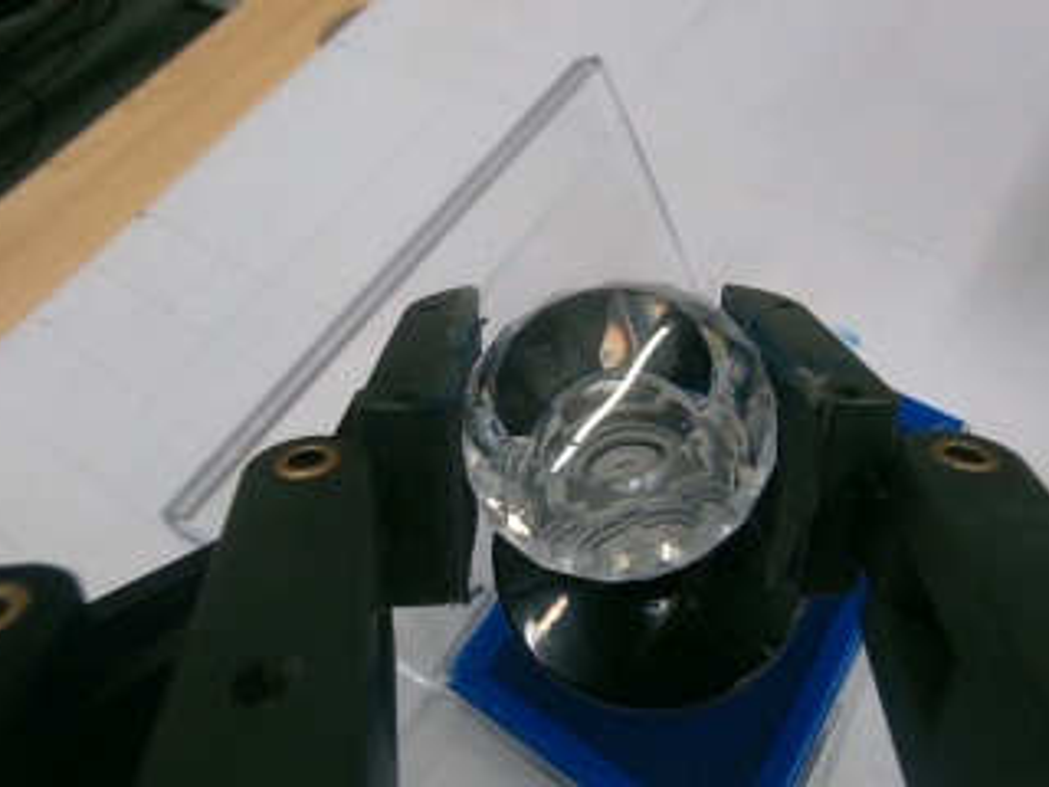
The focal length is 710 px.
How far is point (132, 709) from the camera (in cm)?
6.3
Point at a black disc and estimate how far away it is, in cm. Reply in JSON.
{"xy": [657, 644], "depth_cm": 9.7}
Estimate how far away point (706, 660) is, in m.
0.096
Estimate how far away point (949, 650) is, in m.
0.066
